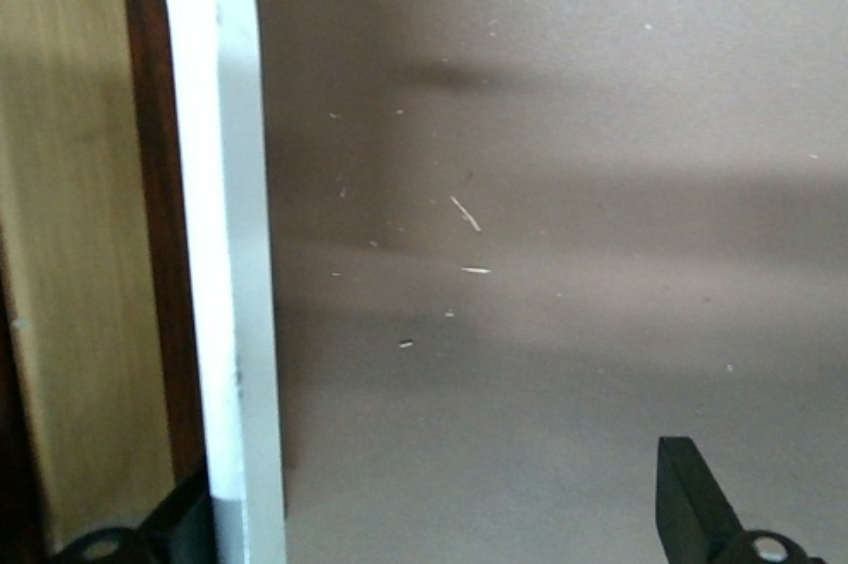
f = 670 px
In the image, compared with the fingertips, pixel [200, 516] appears lower.
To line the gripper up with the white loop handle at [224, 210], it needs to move 0.04 m left.
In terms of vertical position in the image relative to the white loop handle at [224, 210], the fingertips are further down.
